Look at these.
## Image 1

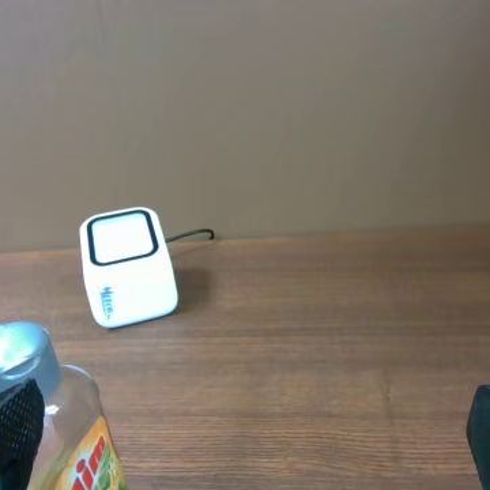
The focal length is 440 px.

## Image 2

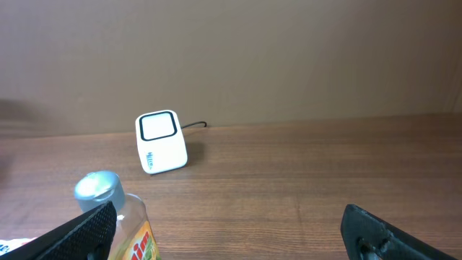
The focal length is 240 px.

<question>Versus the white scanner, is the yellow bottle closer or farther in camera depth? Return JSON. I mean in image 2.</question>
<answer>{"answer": "closer"}</answer>
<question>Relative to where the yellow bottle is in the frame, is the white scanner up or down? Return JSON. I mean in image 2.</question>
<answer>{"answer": "up"}</answer>
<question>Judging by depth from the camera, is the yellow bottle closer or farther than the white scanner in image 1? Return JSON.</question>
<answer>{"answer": "closer"}</answer>
